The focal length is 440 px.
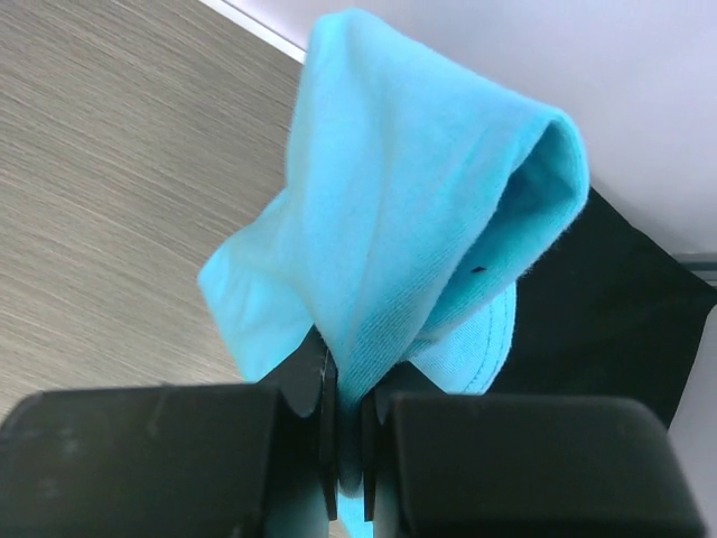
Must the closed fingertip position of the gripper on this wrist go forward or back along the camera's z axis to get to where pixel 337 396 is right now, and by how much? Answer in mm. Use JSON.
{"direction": "back", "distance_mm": 59}

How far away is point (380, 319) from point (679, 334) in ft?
1.278

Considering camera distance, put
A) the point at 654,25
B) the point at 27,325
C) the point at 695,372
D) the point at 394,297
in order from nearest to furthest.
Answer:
the point at 394,297, the point at 654,25, the point at 27,325, the point at 695,372

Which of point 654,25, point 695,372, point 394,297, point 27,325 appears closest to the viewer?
point 394,297

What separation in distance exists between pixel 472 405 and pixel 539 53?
29.4cm

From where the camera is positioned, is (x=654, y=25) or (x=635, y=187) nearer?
(x=654, y=25)

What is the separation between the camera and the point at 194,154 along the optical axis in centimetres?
37.1

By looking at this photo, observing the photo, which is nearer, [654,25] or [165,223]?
[654,25]

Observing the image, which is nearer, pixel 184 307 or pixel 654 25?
pixel 654 25

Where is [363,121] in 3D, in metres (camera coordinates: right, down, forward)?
(0.001, -0.042, 0.124)

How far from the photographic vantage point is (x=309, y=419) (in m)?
0.064

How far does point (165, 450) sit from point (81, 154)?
15.63 inches

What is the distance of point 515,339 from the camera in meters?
0.347

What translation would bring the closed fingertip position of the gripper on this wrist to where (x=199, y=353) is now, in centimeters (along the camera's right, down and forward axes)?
(-13.3, 5.4, 22.2)

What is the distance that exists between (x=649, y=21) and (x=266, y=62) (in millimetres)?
289

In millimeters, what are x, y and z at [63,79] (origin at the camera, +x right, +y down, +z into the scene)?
(-238, -152, 348)

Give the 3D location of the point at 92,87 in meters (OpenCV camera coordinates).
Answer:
(-0.218, -0.147, 0.353)

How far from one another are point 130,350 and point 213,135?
19.3 centimetres

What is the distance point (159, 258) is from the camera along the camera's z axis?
36.4 cm

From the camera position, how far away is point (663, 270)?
377mm

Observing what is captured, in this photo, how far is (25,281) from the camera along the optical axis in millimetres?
341

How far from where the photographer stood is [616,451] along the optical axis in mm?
31

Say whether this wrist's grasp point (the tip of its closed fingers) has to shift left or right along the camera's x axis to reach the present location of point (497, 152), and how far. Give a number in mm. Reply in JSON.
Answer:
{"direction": "right", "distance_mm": 31}

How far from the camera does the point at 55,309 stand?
0.346m

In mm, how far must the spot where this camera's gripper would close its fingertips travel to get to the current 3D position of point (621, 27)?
215

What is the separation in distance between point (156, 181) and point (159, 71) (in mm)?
93

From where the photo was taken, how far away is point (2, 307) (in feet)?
1.107
